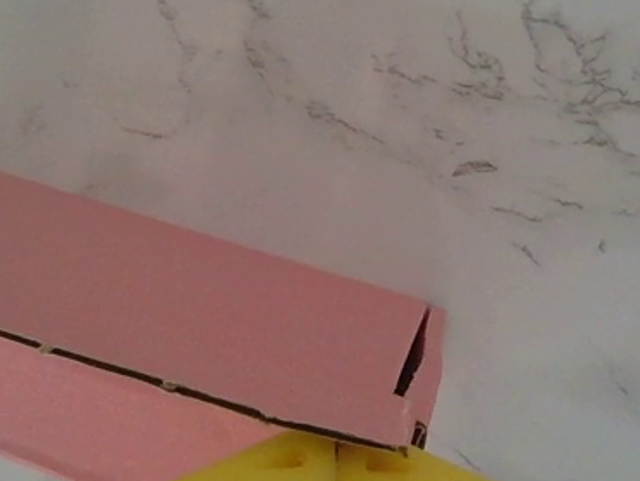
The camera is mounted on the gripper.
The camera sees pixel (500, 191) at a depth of 23.1 cm.
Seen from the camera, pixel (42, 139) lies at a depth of 26.2 cm.
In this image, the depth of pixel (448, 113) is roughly 23.6 cm.
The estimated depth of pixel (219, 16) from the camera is 25.3 cm.
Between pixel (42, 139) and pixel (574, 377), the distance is 21.1 cm.
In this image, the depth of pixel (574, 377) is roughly 22.2 cm.
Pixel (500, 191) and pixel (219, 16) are 12.2 cm apart.
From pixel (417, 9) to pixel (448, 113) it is 4.0 cm.
